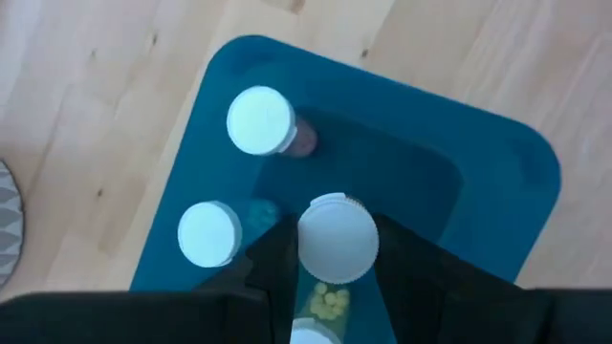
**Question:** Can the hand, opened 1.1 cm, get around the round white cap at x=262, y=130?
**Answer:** no

